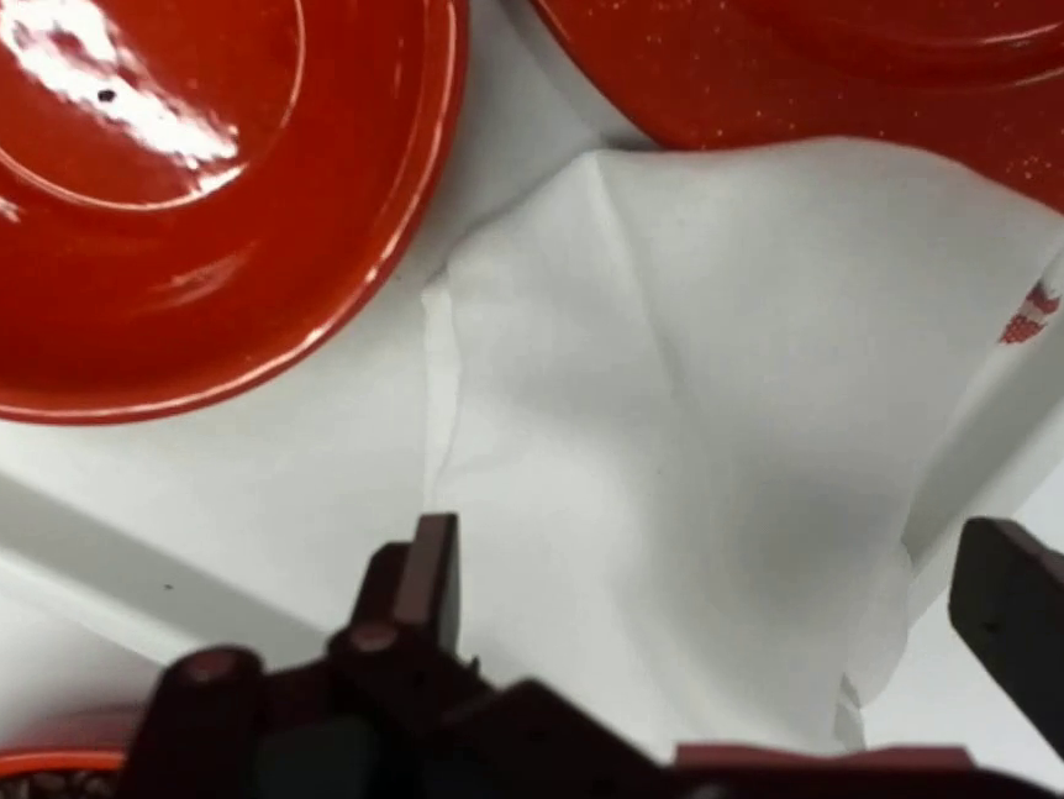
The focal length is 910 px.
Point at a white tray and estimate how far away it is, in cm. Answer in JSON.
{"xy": [183, 529], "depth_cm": 26.8}
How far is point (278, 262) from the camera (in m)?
0.22
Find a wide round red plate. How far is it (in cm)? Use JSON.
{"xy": [84, 193], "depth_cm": 22.8}
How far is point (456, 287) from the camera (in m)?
0.23
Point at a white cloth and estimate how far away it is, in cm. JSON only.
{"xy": [715, 322], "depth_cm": 22.1}
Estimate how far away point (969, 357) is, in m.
0.21
